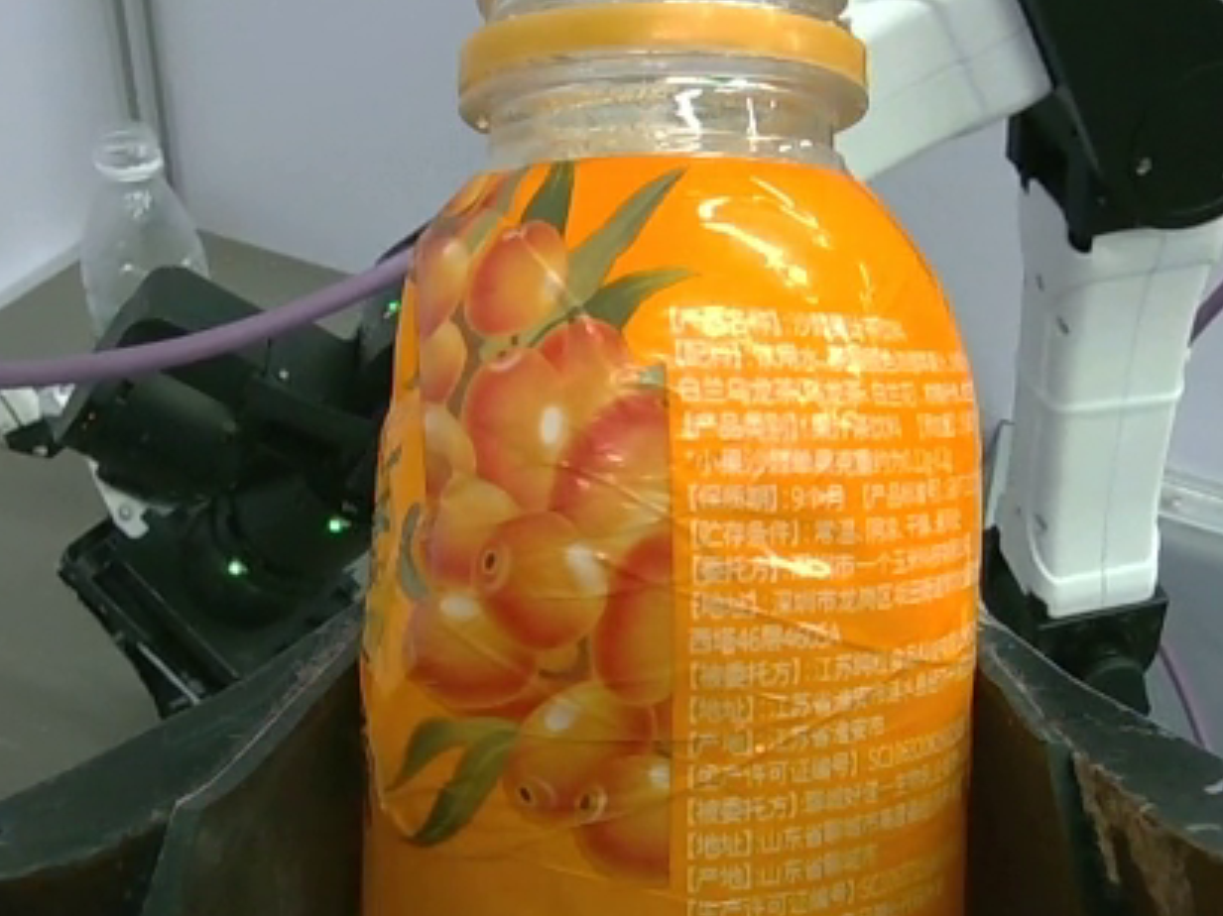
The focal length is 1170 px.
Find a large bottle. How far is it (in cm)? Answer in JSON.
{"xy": [671, 652], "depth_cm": 9.0}
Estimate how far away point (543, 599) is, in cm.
9.1
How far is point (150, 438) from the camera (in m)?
0.381
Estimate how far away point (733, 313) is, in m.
0.093
